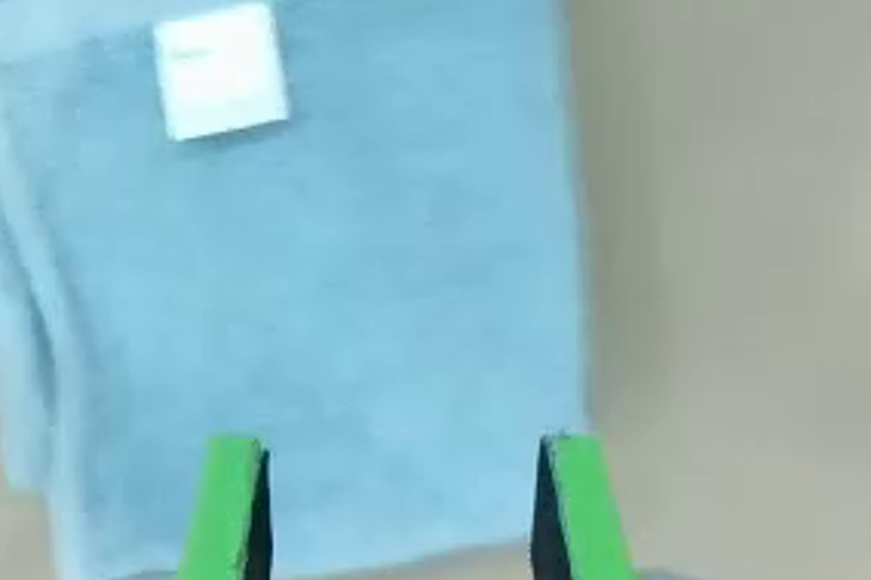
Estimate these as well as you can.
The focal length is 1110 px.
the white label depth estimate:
29.4 cm
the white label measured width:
3.5 cm
